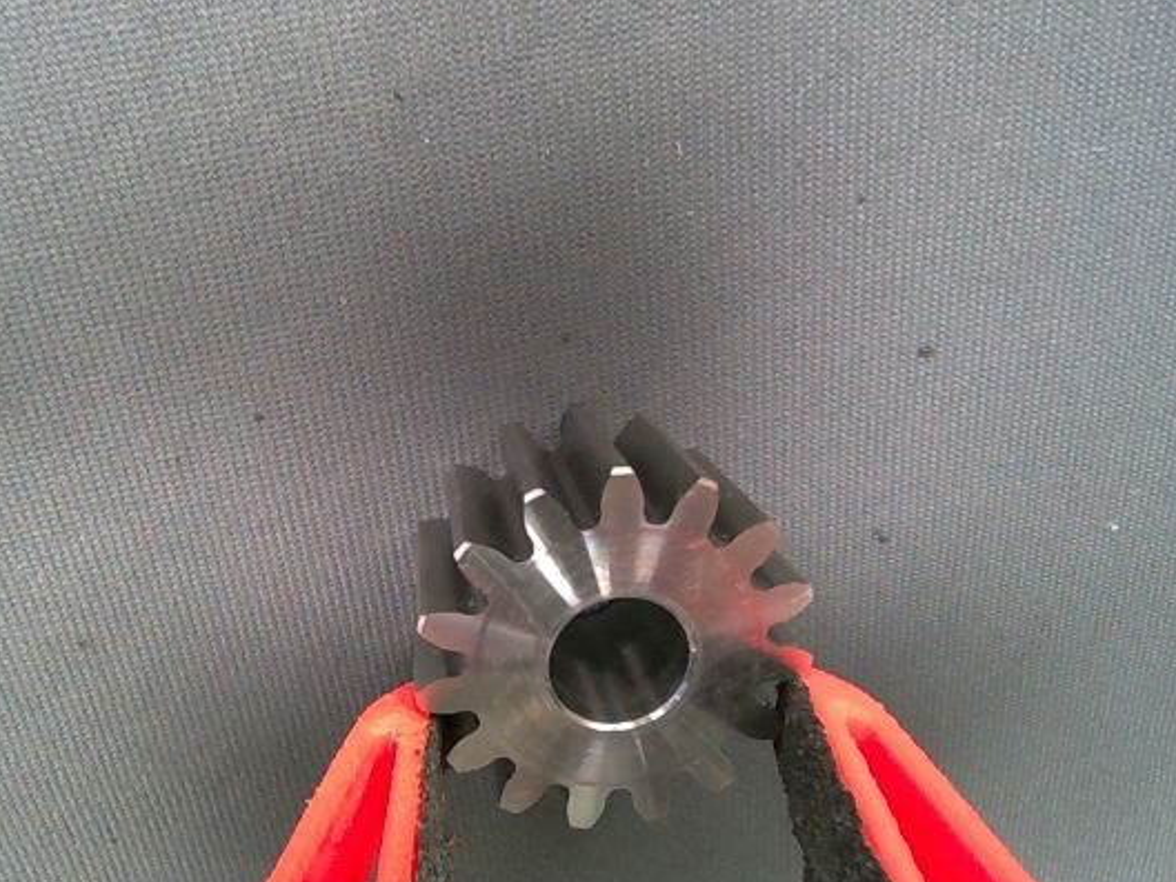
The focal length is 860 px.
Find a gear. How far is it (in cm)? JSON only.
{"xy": [605, 585], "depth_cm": 8.3}
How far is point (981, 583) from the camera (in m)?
0.123
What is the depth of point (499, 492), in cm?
9.5
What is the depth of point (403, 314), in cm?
9.6
